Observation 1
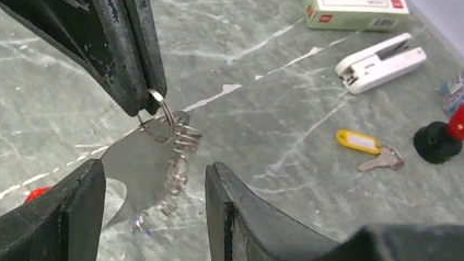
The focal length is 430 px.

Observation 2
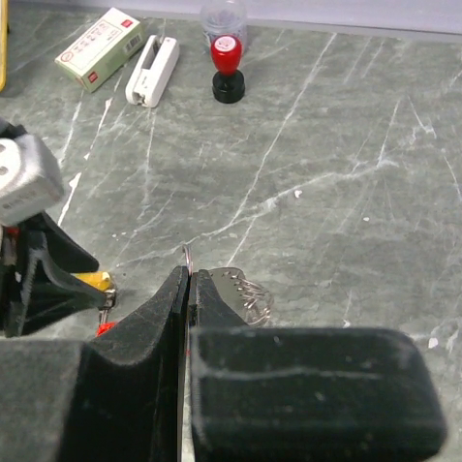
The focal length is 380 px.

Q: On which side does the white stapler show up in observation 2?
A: left
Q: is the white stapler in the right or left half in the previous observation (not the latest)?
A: right
